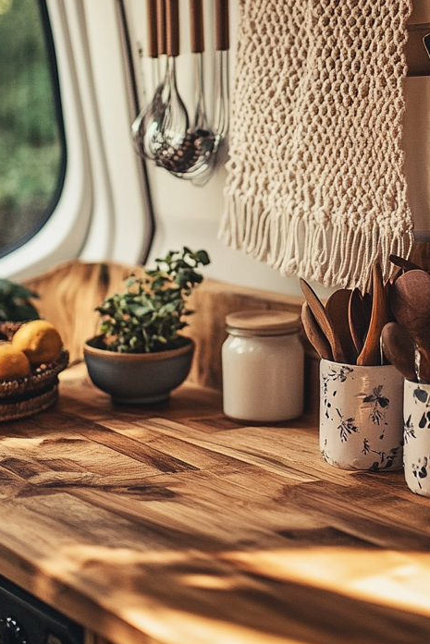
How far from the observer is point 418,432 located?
1.34 m

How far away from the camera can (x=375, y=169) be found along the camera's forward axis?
1553mm

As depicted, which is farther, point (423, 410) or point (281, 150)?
point (281, 150)

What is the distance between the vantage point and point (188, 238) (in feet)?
6.65

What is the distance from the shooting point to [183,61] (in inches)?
76.0

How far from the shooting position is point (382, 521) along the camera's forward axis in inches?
50.5

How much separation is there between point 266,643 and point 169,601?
0.41 feet

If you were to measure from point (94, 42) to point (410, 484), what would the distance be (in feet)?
3.90

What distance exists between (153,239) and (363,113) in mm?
666

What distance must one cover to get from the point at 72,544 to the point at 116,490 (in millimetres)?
187

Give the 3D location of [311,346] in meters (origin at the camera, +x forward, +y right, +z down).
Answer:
(1.72, 0.15, 0.04)

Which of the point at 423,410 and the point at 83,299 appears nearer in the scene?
the point at 423,410

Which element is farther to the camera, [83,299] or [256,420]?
[83,299]

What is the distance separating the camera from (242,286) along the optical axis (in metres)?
1.89

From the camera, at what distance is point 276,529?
1.26 meters

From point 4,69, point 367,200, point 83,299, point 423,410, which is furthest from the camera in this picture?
point 4,69

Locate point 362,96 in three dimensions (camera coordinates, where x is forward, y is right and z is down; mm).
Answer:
(1552, 212, -324)

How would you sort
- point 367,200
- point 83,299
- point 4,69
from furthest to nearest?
point 4,69, point 83,299, point 367,200

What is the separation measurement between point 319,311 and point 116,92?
2.80 feet

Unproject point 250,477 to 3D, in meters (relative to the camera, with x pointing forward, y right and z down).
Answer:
(1.44, 0.05, 0.20)

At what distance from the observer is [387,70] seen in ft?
4.95

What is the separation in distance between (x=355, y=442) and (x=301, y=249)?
383 mm

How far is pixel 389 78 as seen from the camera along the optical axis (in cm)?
151
